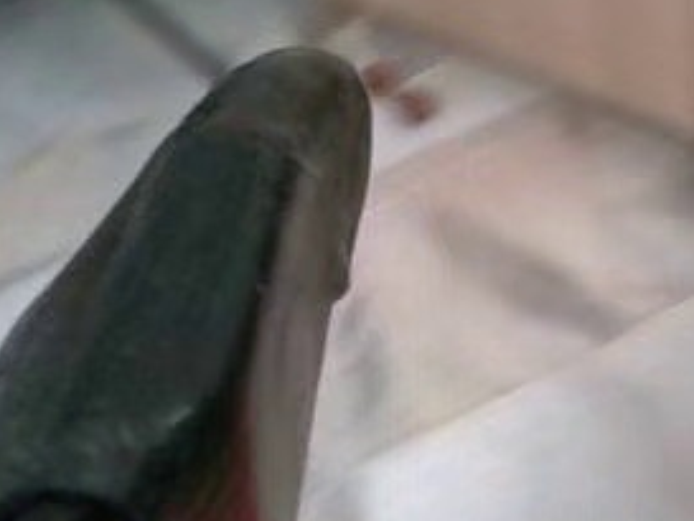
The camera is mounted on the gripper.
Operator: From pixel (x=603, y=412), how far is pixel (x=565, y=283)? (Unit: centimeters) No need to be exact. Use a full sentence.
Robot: Between pixel (x=603, y=412) and pixel (x=565, y=283), the distance is 15 centimeters.
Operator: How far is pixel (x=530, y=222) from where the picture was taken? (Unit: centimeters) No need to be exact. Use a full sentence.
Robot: The estimated depth of pixel (x=530, y=222) from the camera is 109 centimeters.
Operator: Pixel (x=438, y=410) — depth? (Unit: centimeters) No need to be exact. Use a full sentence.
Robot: The distance between the lens and pixel (x=438, y=410) is 101 centimeters.
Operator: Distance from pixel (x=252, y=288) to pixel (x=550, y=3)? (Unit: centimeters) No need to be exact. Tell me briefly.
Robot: Straight-line distance, pixel (x=550, y=3) to pixel (x=252, y=288): 94 centimeters.
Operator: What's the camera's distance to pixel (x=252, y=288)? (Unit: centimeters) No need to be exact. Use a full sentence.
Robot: Pixel (x=252, y=288) appears at a camera distance of 6 centimeters.
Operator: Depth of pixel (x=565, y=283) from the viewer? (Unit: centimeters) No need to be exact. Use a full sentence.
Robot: Pixel (x=565, y=283) is at a depth of 104 centimeters.
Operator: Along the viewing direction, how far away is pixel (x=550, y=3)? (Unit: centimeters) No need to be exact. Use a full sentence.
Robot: Pixel (x=550, y=3) lies at roughly 95 centimeters from the camera.
